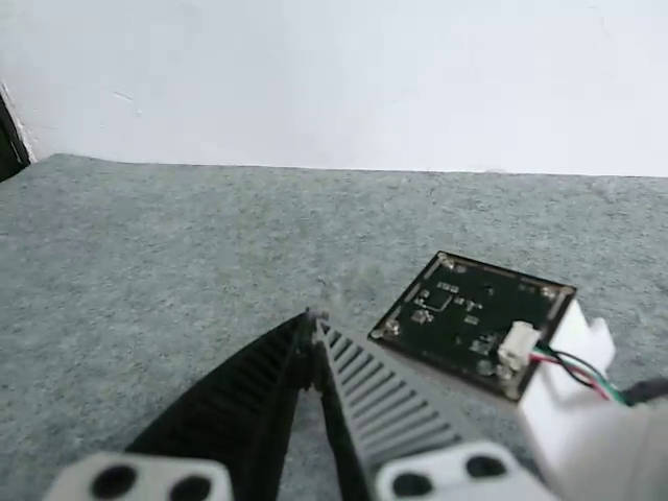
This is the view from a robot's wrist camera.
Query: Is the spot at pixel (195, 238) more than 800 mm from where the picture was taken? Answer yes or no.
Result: No
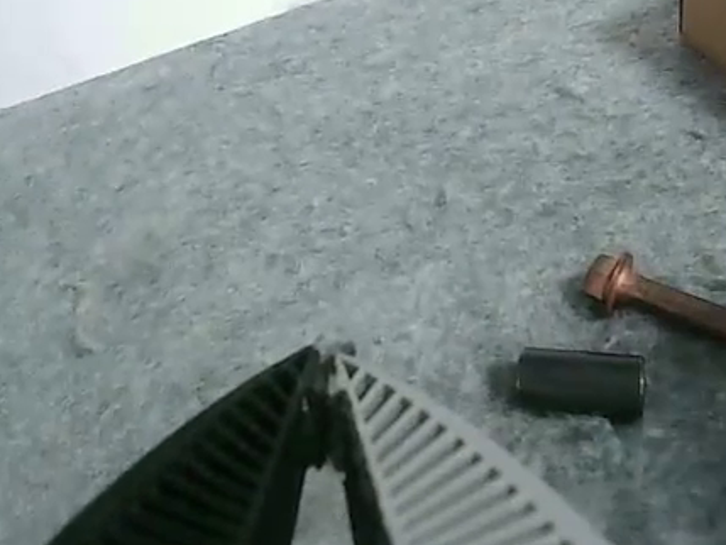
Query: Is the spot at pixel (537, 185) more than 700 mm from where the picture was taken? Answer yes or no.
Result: No
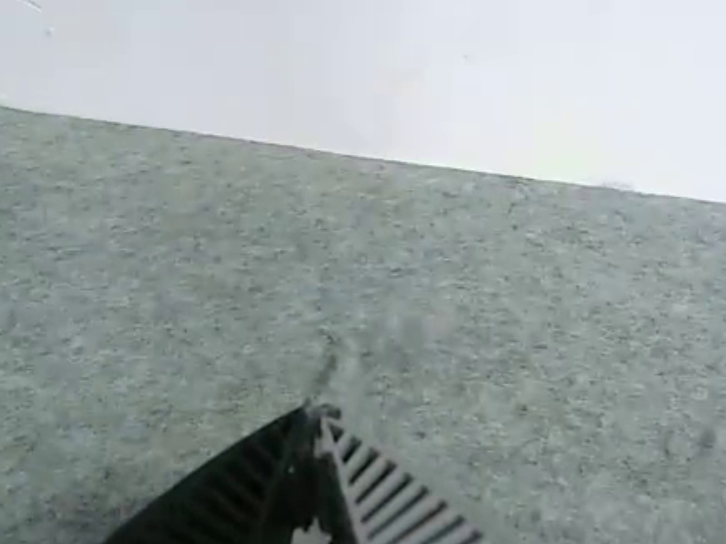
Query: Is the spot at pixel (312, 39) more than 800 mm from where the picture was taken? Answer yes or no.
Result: No
